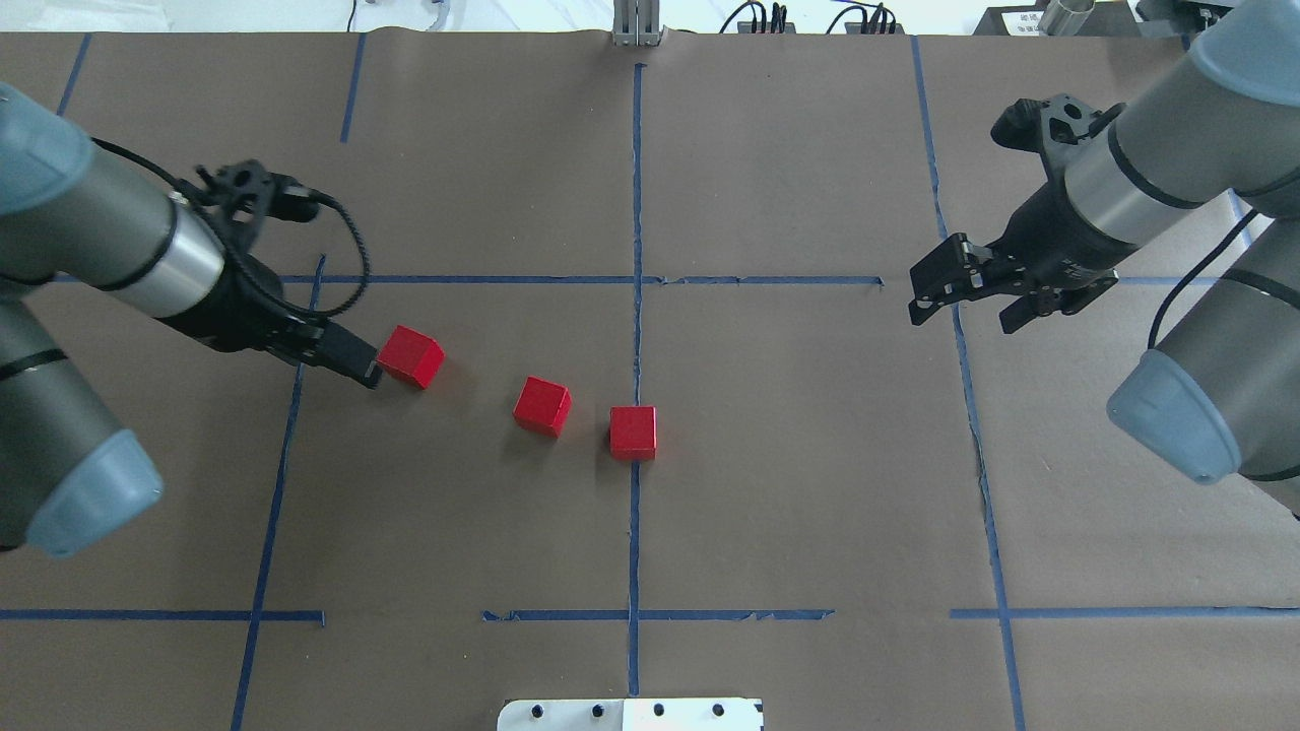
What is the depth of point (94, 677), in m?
0.730
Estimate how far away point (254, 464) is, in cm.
81.2
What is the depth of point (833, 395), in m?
0.847
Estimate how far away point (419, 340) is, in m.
0.811
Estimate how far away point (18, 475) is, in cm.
40.7
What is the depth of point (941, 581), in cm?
77.1
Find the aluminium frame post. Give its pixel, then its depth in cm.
(635, 22), 99.0 cm
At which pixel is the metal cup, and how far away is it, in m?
(1059, 17), 1.078 m
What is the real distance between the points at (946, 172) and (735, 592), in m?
0.624
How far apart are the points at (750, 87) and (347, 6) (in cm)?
70.9
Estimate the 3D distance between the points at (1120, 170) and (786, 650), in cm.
54.1
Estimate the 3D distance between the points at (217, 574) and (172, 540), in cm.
7.0
